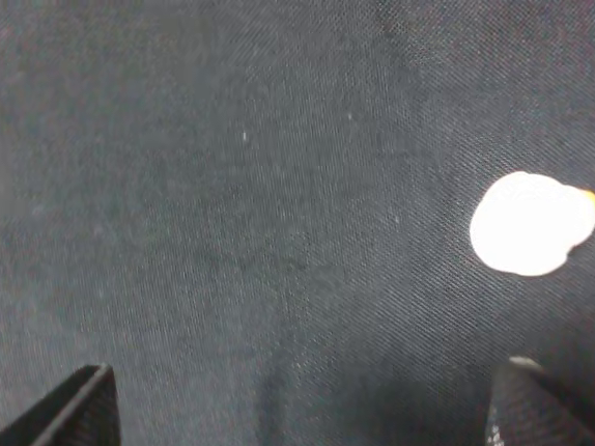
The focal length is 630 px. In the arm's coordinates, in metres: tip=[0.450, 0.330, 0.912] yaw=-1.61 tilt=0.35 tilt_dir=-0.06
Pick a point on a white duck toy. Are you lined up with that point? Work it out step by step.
White duck toy: pixel (531, 218)
Where the gripper would land: (285, 295)
Gap right in the image ≈ 0.105 m
Gap up in the image ≈ 0.036 m
Image right, in the arm's axes = (cos(yaw), sin(yaw)) = (cos(-1.61), sin(-1.61)) = (-0.039, -0.999)
Image up, in the arm's axes = (-sin(yaw), cos(yaw)) = (0.999, -0.039)
Move = gap right · image right + gap up · image up = 0.105 · (-0.039, -0.999) + 0.036 · (0.999, -0.039) = (0.032, -0.106) m
New position = tip + move = (0.450, 0.330) + (0.032, -0.106) = (0.482, 0.224) m
Length of the move = √(0.032² + (-0.106)²) = 0.111 m
Lined up (within 0.02 m)? 0.111 ≥ 0.02, so no
